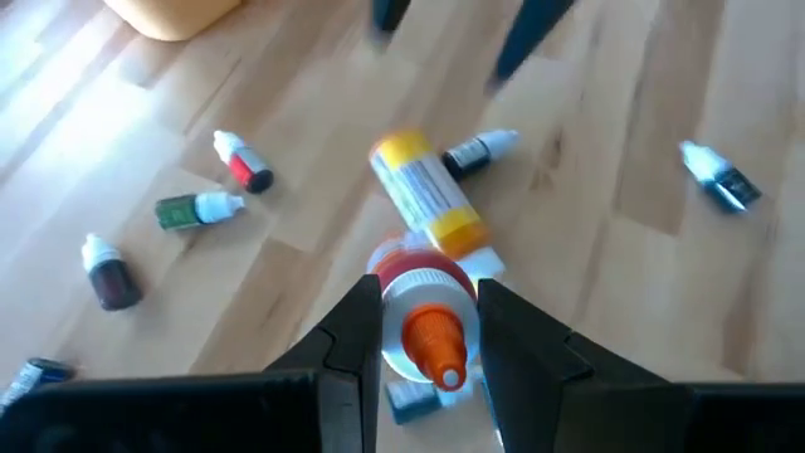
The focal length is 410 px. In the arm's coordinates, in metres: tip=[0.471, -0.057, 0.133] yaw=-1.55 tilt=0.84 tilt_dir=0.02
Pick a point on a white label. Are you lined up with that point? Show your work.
White label: pixel (420, 186)
Spot straight below the gripper: (442, 300)
Gap right in the image ≈ -0.002 m
Gap up in the image ≈ 0.086 m
Image right, in the arm's axes = (cos(yaw), sin(yaw)) = (cos(-1.55), sin(-1.55)) = (0.021, -1.000)
Image up, in the arm's axes = (-sin(yaw), cos(yaw)) = (1.000, 0.021)
Move = gap right * image right + gap up * image up = -0.002 * (0.021, -1.000) + 0.086 * (1.000, 0.021) = (0.086, 0.004) m
Target = tip + move = (0.471, -0.057) + (0.086, 0.004) = (0.557, -0.053) m
Distance to move = sqrt(0.086^2 + 0.004^2) = 0.086 m
Lined up (within 0.02 m)? 0.086 >= 0.02, so no
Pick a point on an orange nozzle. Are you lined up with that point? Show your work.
Orange nozzle: pixel (434, 346)
Spot straight below the gripper: (442, 300)
Gap right in the image ≈ -0.003 m
Gap up in the image ≈ -0.016 m
Image right, in the arm's axes = (cos(yaw), sin(yaw)) = (cos(-1.55), sin(-1.55)) = (0.021, -1.000)
Image up, in the arm's axes = (-sin(yaw), cos(yaw)) = (1.000, 0.021)
Move = gap right * image right + gap up * image up = -0.003 * (0.021, -1.000) + (-0.016) * (1.000, 0.021) = (-0.016, 0.003) m
Target = tip + move = (0.471, -0.057) + (-0.016, 0.003) = (0.455, -0.054) m
Distance to move = sqrt((-0.016)^2 + 0.003^2) = 0.016 m
Lined up (within 0.02 m)? 0.016 < 0.02, so yes
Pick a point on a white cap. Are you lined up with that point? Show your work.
White cap: pixel (219, 205)
Spot straight below the gripper: (442, 300)
Gap right in the image ≈ -0.117 m
Gap up in the image ≈ 0.087 m
Image right, in the arm's axes = (cos(yaw), sin(yaw)) = (cos(-1.55), sin(-1.55)) = (0.021, -1.000)
Image up, in the arm's axes = (-sin(yaw), cos(yaw)) = (1.000, 0.021)
Move = gap right * image right + gap up * image up = -0.117 * (0.021, -1.000) + 0.087 * (1.000, 0.021) = (0.085, 0.119) m
Target = tip + move = (0.471, -0.057) + (0.085, 0.119) = (0.556, 0.062) m
Distance to move = sqrt(0.085^2 + 0.119^2) = 0.146 m
Lined up (within 0.02 m)? 0.146 >= 0.02, so no
